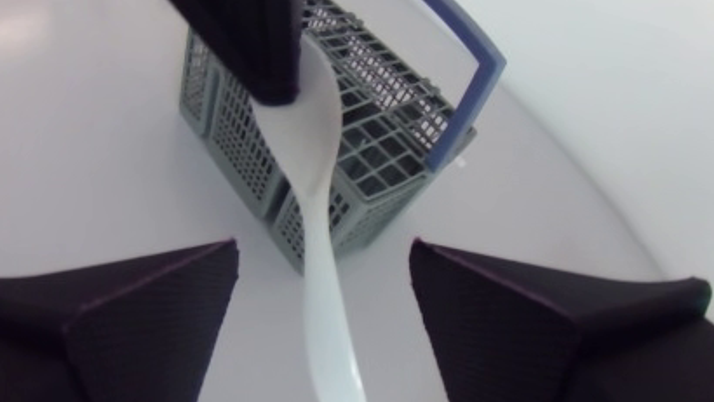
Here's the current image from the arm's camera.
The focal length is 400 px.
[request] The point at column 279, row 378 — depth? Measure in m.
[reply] 0.260
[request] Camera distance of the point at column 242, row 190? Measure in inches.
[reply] 12.7
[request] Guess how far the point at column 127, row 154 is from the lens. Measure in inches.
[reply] 12.0
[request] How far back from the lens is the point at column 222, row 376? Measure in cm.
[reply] 24.4
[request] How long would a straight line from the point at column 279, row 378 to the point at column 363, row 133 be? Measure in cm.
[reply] 18.2
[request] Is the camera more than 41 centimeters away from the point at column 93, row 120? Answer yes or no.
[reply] no
